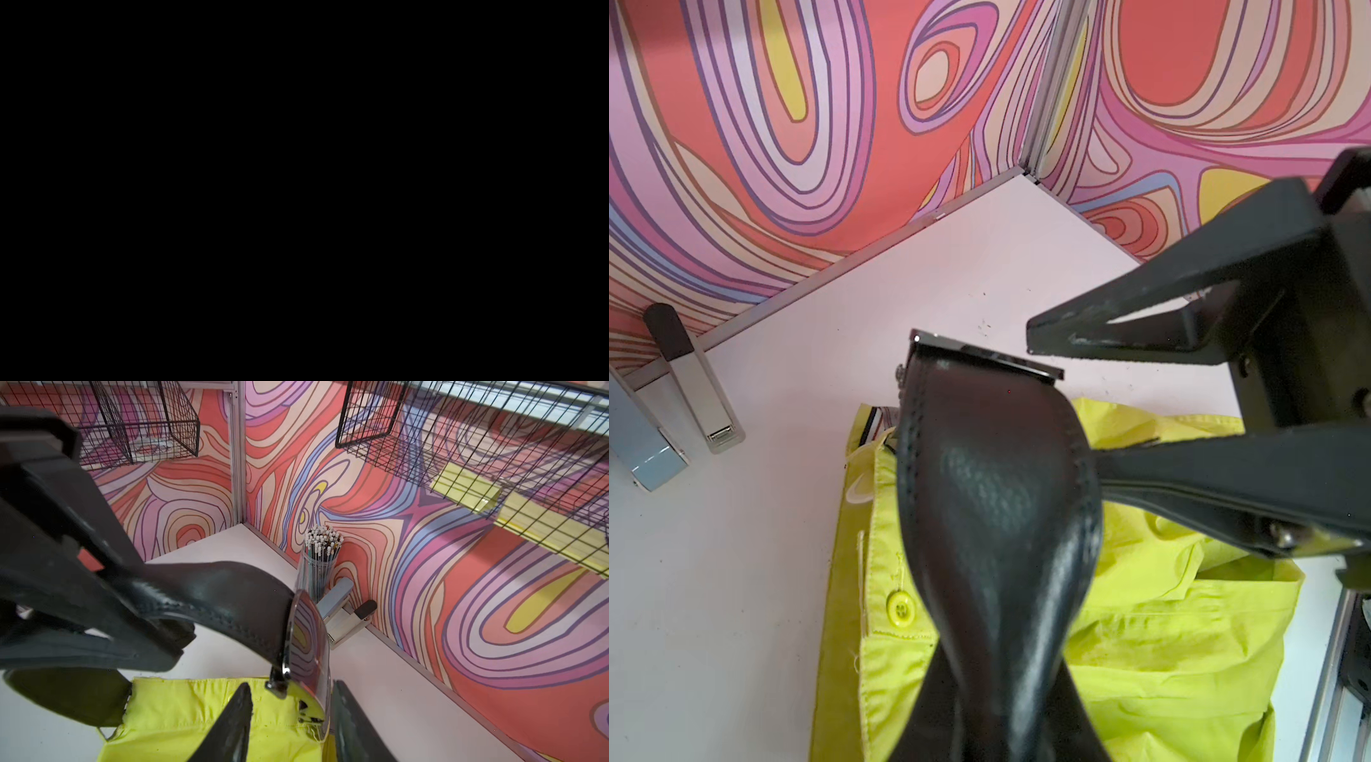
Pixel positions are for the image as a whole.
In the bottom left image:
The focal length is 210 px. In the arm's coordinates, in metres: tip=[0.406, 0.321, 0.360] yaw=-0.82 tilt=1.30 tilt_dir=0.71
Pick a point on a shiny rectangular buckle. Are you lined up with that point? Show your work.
Shiny rectangular buckle: pixel (309, 641)
Going straight down, the gripper lands at: (295, 692)
Offset right in the picture ≈ 0.005 m
Offset up in the picture ≈ 0.017 m
Picture right, in the arm's axes = (cos(yaw), sin(yaw)) = (cos(-0.82), sin(-0.82)) = (0.682, -0.731)
Picture up, in the arm's axes = (-sin(yaw), cos(yaw)) = (0.731, 0.682)
Move = offset right × picture right + offset up × picture up = 0.005 × (0.682, -0.731) + 0.017 × (0.731, 0.682) = (0.016, 0.008) m
New position = tip + move = (0.406, 0.321) + (0.016, 0.008) = (0.422, 0.329) m
Length of the move = √(0.016² + 0.008²) = 0.018 m
Lined up (within 0.02 m)? 0.018 < 0.02, so yes
